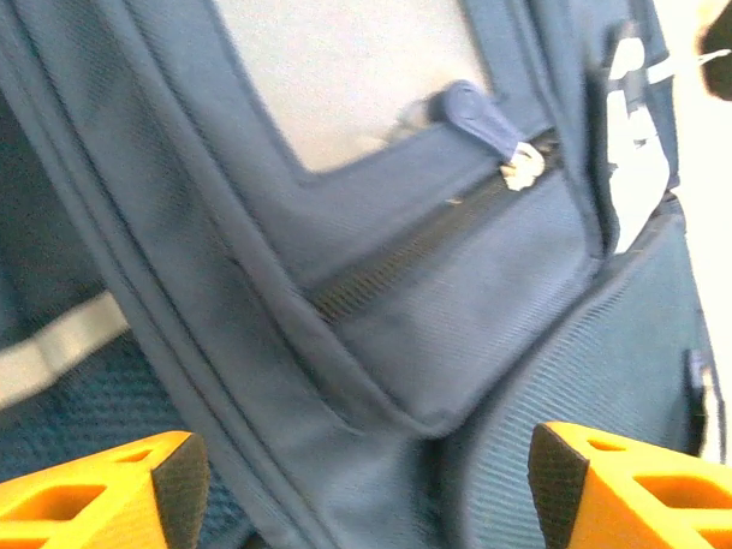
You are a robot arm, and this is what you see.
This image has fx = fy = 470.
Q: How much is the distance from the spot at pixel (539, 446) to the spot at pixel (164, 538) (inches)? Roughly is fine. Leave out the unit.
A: 3
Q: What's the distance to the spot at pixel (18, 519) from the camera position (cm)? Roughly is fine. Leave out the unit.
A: 6
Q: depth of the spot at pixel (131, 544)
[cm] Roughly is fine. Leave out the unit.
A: 7
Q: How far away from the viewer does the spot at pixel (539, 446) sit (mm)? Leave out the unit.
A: 91
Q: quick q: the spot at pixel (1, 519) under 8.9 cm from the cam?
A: Yes
